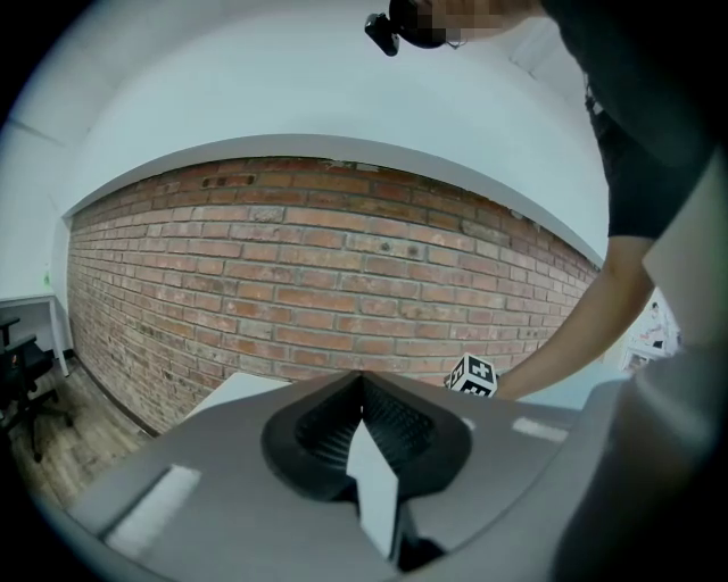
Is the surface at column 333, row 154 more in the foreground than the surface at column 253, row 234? Yes
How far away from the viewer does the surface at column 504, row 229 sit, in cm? 50.7
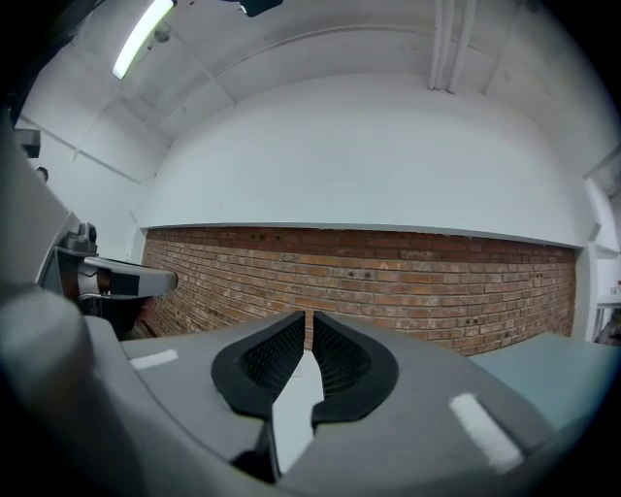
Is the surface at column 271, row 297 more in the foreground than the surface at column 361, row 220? No
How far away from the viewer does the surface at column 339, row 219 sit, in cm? 64.3
